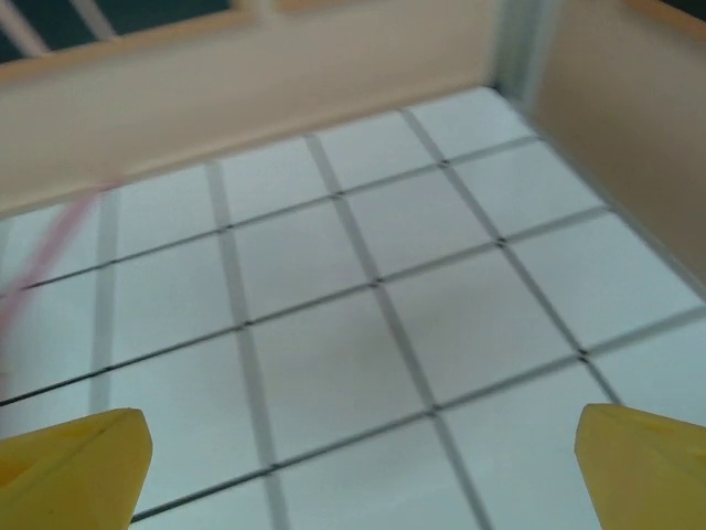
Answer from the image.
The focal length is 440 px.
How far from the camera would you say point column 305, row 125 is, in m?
0.447 m
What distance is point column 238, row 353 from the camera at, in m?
0.292 m
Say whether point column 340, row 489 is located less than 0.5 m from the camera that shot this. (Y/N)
Y
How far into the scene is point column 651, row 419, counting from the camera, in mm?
80 mm
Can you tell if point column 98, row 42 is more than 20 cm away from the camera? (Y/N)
Y
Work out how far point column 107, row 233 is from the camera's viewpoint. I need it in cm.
37.6 cm
